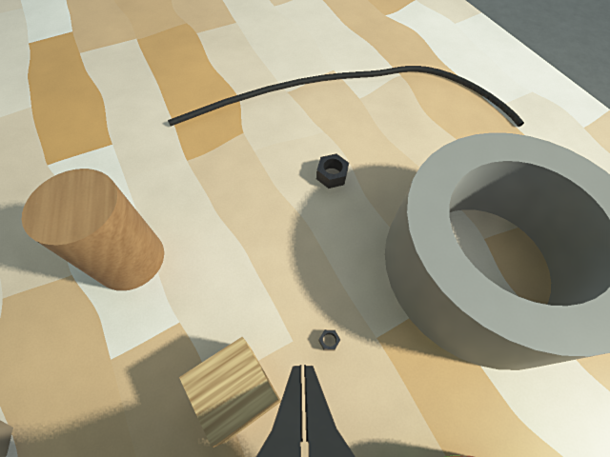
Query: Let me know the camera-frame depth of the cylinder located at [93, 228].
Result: About 142 mm.
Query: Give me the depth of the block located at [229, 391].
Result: About 140 mm.
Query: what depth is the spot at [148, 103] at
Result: About 260 mm.
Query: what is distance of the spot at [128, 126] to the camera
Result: About 249 mm.
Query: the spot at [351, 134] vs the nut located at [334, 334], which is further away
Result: The spot at [351, 134].
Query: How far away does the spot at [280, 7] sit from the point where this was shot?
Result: About 324 mm.
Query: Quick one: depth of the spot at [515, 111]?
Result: About 261 mm.
